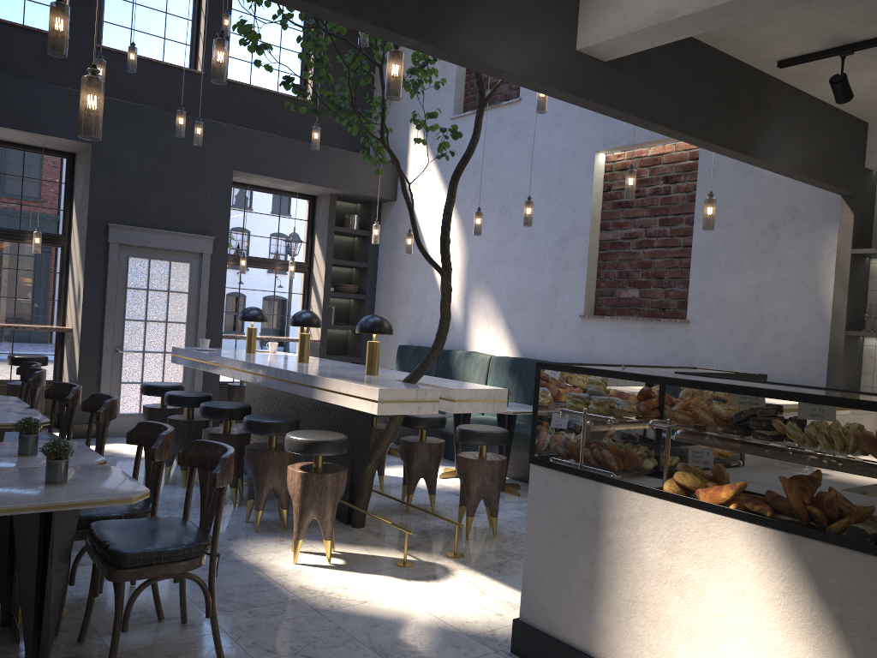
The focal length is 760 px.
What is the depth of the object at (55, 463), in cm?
282.5
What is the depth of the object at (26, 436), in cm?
328.4
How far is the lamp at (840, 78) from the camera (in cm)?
390.1
